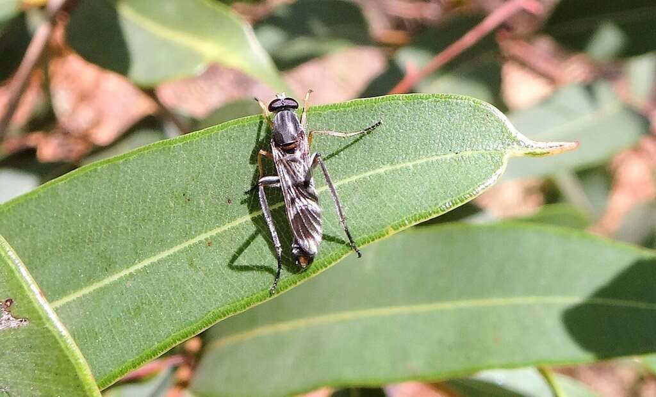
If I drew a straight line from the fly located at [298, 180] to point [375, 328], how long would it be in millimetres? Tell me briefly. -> Best guess: 14 millimetres.
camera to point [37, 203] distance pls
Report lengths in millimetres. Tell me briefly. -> About 59 millimetres from the camera.
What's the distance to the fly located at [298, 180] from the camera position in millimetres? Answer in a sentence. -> The camera is 64 millimetres from the fly located at [298, 180].
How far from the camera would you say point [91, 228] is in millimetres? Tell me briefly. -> About 59 millimetres from the camera.
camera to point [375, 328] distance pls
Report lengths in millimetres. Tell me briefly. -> Roughly 70 millimetres from the viewpoint.
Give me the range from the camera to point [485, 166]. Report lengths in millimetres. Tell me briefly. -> Roughly 57 millimetres.
